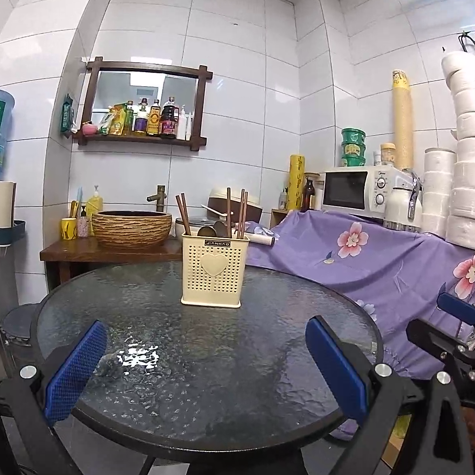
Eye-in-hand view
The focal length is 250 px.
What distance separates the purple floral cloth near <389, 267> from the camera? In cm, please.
The camera is 71.0cm from the purple floral cloth near <389, 267>.
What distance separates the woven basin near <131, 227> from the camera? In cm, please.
The camera is 98.4cm from the woven basin near <131, 227>.
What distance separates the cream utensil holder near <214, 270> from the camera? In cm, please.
The camera is 52.9cm from the cream utensil holder near <214, 270>.
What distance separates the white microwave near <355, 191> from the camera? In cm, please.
The camera is 103.7cm from the white microwave near <355, 191>.
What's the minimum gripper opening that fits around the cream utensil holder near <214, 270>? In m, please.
roughly 0.131m
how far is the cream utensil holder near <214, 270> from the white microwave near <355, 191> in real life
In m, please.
The distance is about 0.932m.
